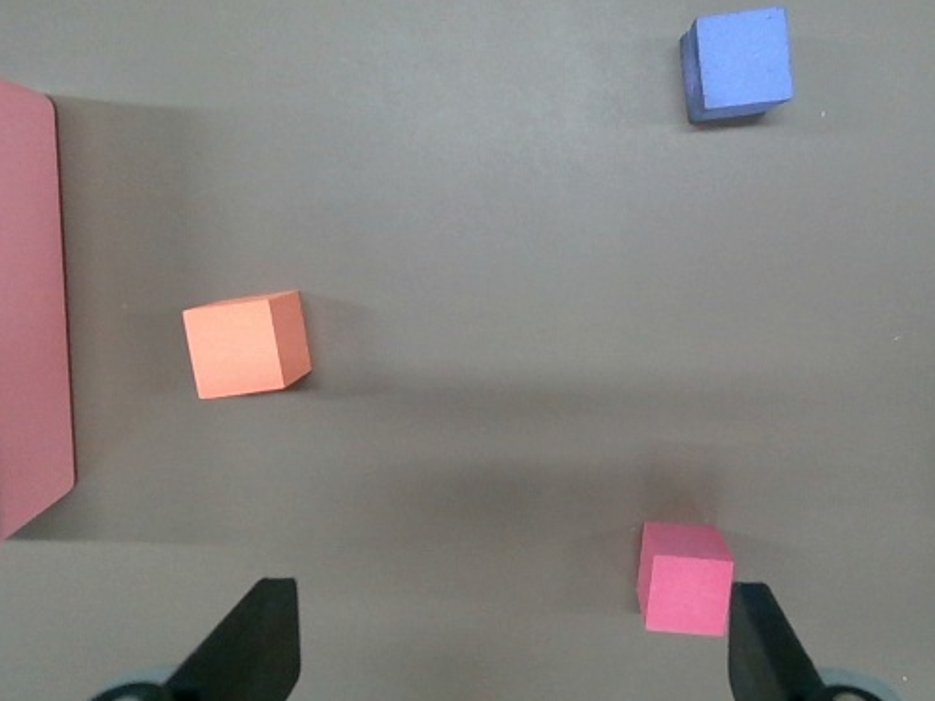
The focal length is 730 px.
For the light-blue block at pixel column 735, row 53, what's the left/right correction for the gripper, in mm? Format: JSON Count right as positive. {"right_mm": 121}
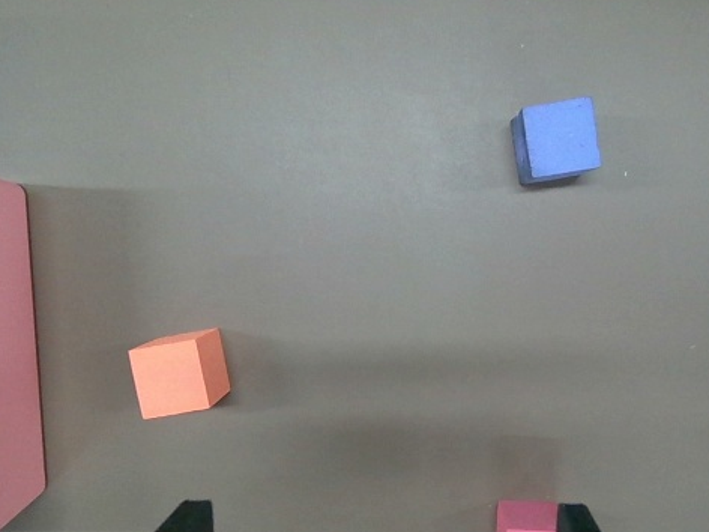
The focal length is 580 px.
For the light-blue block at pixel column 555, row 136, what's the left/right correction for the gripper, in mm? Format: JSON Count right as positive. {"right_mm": 118}
